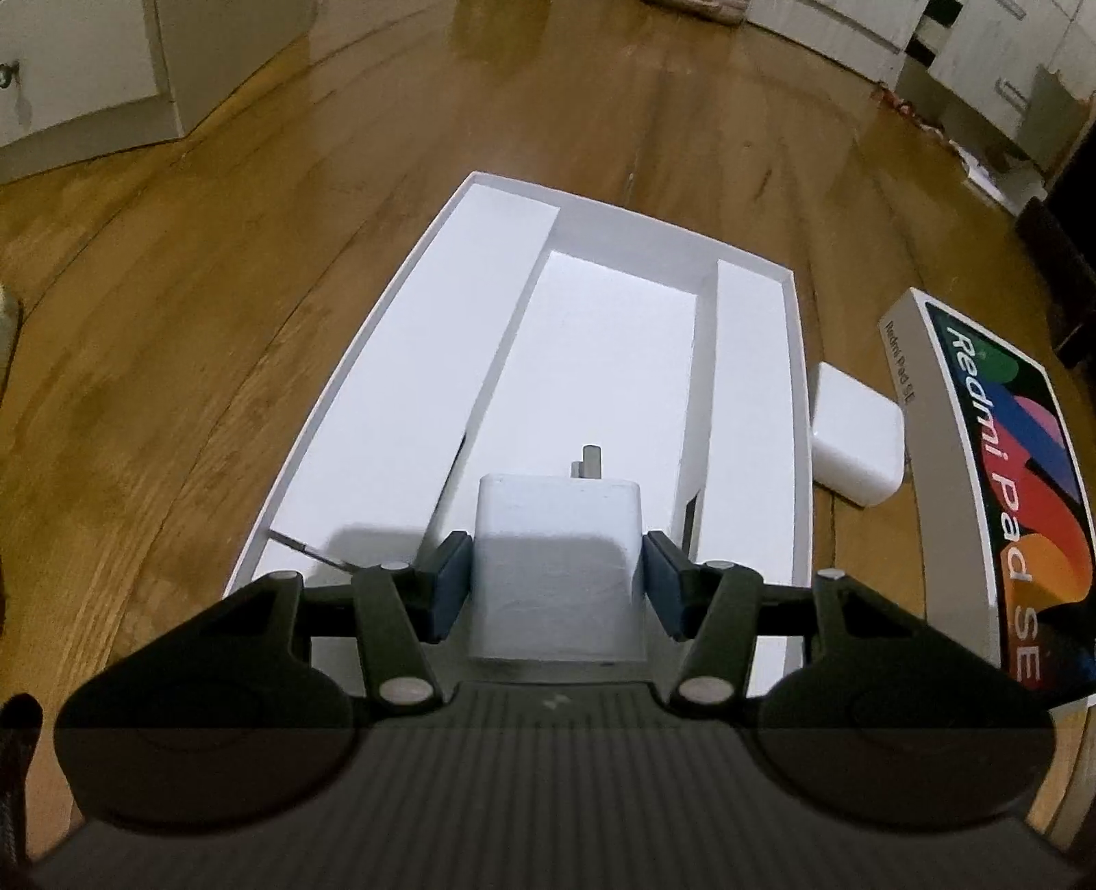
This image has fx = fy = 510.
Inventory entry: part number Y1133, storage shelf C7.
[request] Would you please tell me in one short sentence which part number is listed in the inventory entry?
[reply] The listed part number is Y1133.
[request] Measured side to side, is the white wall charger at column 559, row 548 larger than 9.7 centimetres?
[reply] No
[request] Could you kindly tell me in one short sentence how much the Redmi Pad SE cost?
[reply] I'm sorry, but I can't tell the price from the photo.
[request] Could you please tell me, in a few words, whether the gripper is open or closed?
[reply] Closed around a white block.
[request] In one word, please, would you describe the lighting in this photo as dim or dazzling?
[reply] Dim
